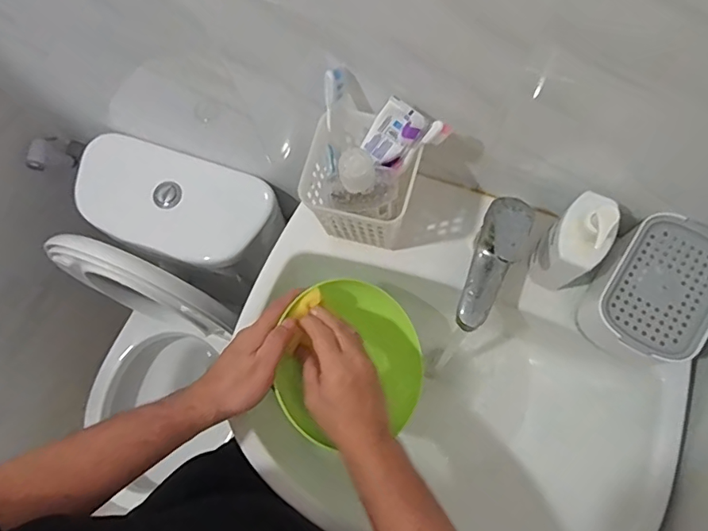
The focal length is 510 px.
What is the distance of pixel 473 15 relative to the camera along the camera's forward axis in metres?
0.411

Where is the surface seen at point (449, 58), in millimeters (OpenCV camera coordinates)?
(80, -173, 436)

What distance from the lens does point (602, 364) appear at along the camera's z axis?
59.0 centimetres

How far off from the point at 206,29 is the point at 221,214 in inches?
12.66

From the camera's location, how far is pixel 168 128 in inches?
34.59

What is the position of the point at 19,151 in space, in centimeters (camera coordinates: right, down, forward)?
(-59.0, -20.0, 89.2)

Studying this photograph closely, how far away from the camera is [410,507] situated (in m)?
0.430

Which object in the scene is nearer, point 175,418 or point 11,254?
point 175,418

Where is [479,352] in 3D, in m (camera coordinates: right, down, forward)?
(0.170, 0.118, 0.688)

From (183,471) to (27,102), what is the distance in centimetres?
64.2

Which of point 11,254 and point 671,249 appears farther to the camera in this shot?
point 11,254

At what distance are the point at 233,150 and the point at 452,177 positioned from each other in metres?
0.459

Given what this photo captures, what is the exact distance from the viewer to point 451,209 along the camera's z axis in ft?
1.961

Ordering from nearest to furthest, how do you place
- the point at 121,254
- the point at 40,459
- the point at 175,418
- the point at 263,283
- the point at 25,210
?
the point at 40,459, the point at 175,418, the point at 263,283, the point at 121,254, the point at 25,210

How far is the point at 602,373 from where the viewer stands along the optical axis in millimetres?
585

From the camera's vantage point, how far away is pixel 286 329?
1.717ft

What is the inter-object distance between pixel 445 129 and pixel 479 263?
15.3 centimetres

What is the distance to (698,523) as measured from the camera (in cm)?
45.2

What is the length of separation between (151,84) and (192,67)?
0.078 metres

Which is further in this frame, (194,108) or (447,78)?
(194,108)

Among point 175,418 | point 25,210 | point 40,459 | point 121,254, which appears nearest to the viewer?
point 40,459

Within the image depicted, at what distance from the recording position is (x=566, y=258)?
485mm

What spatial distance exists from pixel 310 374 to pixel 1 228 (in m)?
0.802
